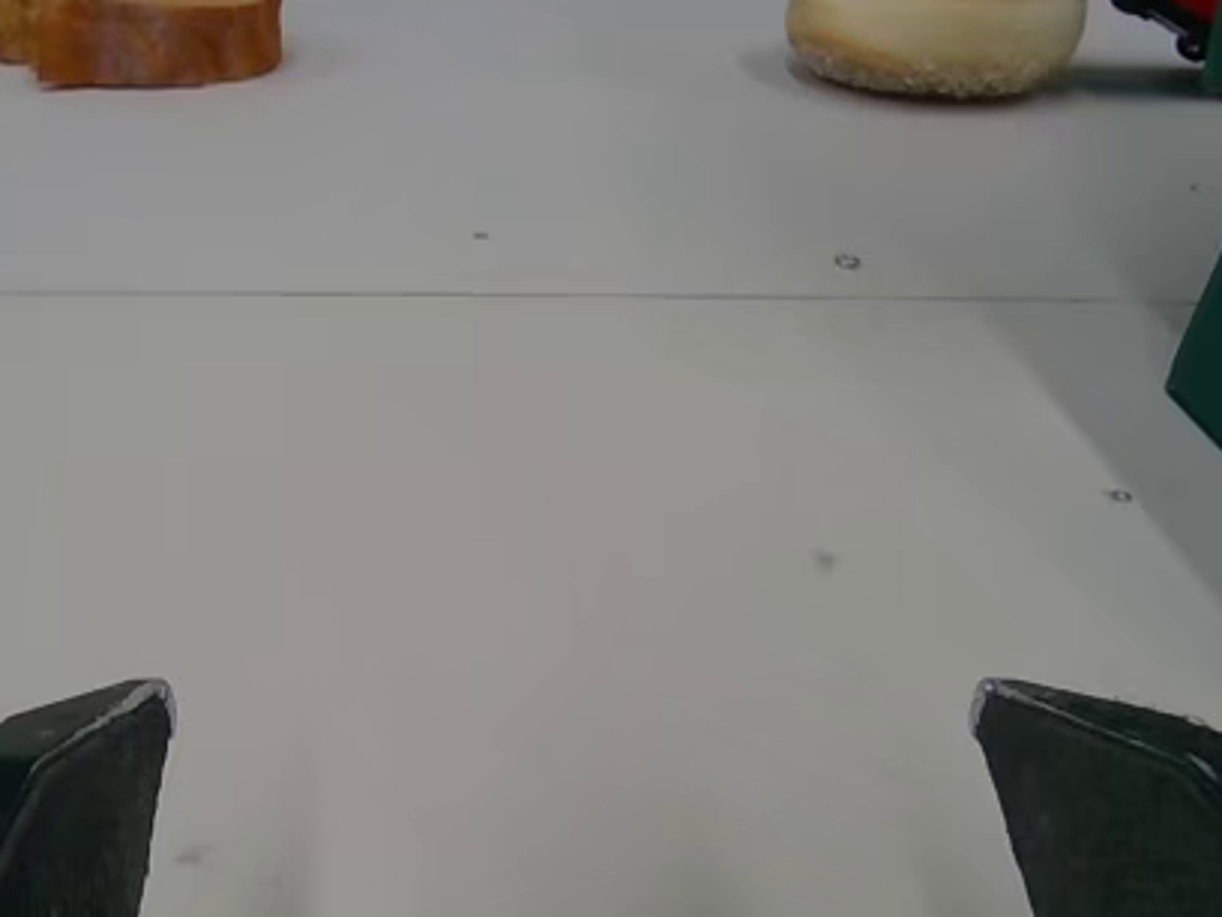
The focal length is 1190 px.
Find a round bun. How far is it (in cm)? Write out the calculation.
Position in the image: (915, 19)
Opposite edges: (789, 11), (1082, 28)
Apparent span = √((1082 - 789)² + (28 - 11)²) = 293 px
Real span ≈ 8.9 cm
Depth = focal length · real span / apparent span = 1190 · 8.9 / 293 = 36.1 cm
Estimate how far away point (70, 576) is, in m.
0.177
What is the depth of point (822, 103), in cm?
37.6
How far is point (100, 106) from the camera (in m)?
0.357
